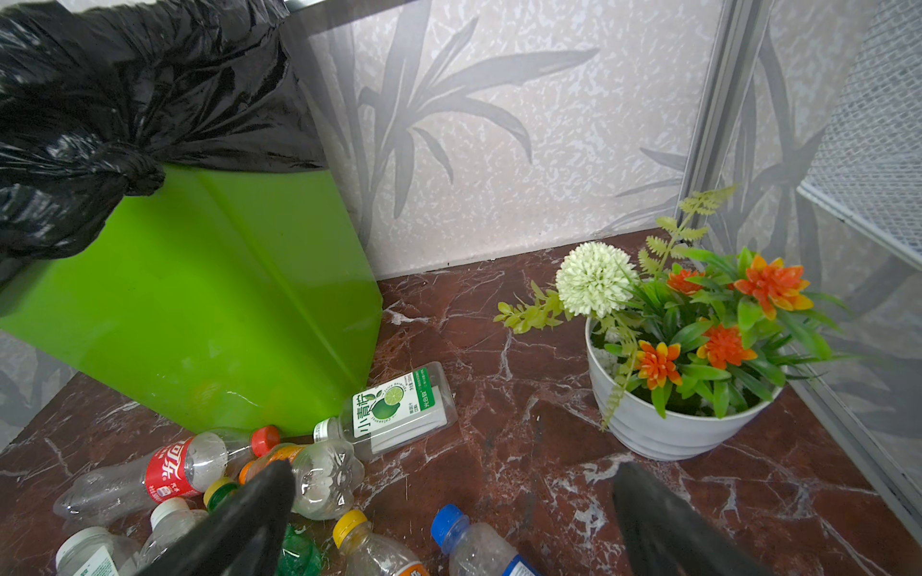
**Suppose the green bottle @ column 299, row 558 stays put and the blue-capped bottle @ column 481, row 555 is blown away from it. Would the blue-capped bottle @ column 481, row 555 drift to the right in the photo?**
Yes

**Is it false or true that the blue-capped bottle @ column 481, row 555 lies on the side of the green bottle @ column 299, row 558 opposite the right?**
False

